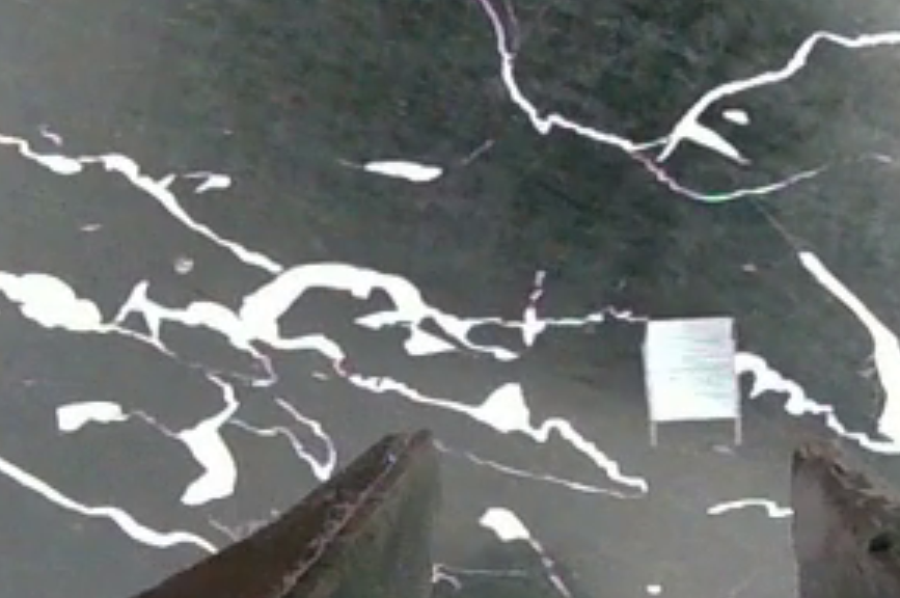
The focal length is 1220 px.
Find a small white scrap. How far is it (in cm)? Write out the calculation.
Pixel: (686, 353)
Edge pixels: (646, 379), (736, 379)
Span in the image = 736 - 646 = 90 px
Physical span ≈ 1.3 cm
Distance = focal length · physical span / span in the image = 1220 · 1.3 / 90 = 17.6 cm
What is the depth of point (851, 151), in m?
0.160
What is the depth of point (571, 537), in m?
0.192
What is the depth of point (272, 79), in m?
0.164
